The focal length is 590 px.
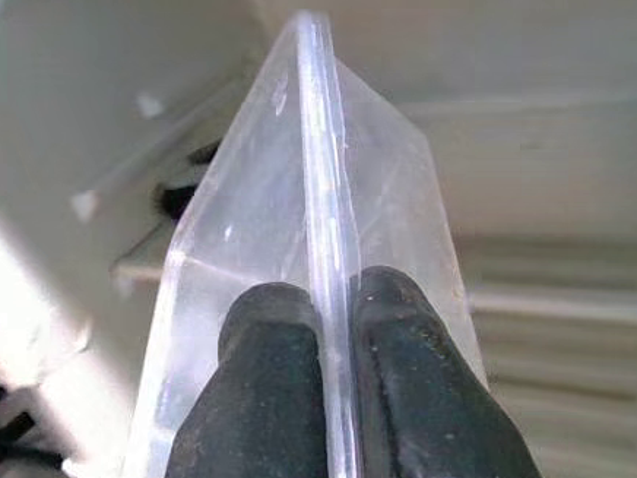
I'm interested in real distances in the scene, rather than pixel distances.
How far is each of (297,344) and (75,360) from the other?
0.331 m

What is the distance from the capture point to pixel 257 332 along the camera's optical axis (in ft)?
0.238

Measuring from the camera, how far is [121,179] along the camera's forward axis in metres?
0.385

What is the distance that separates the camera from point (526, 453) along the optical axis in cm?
6.4

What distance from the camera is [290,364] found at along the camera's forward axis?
0.221 feet

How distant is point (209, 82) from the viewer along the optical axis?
1.491 ft

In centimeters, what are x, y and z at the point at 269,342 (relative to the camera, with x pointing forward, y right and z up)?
(7.0, -0.6, -1.2)

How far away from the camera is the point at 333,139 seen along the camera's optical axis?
11.2 cm

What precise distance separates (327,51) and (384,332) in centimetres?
7.7

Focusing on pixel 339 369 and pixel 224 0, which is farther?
pixel 224 0

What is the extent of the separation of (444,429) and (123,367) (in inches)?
14.48

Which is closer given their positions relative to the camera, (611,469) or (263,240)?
(263,240)

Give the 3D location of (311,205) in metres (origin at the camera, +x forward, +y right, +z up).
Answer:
(0.103, -0.001, 0.006)

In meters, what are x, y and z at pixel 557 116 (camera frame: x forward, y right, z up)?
(0.444, 0.172, 0.089)

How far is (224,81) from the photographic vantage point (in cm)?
46.7

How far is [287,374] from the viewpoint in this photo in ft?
0.216

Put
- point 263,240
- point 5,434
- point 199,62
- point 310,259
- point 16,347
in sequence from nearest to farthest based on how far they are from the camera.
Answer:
point 310,259, point 263,240, point 16,347, point 199,62, point 5,434

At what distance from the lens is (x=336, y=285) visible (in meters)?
0.091

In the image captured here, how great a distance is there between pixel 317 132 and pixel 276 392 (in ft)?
0.202

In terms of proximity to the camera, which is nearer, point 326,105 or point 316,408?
point 316,408

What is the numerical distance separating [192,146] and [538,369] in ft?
0.963

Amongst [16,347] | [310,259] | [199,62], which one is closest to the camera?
[310,259]

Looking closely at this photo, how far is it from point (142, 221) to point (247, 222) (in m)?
0.256
